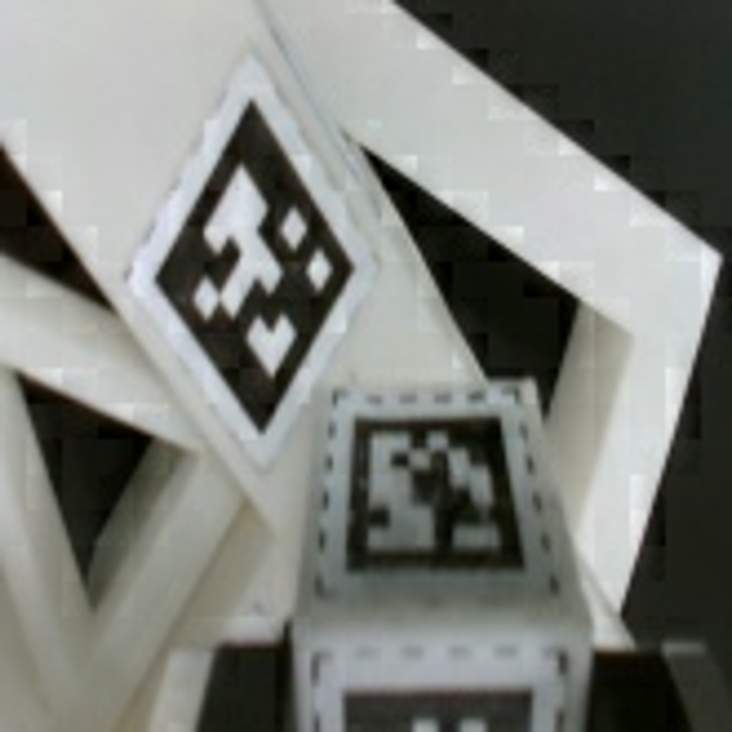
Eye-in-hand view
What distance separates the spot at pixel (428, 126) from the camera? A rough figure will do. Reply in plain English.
Seen from the camera, the spot at pixel (428, 126) lies at a depth of 17 centimetres.
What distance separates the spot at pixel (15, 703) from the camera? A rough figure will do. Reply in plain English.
Seen from the camera, the spot at pixel (15, 703) lies at a depth of 11 centimetres.
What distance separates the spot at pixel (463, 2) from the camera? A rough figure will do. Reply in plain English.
Seen from the camera, the spot at pixel (463, 2) lies at a depth of 19 centimetres.
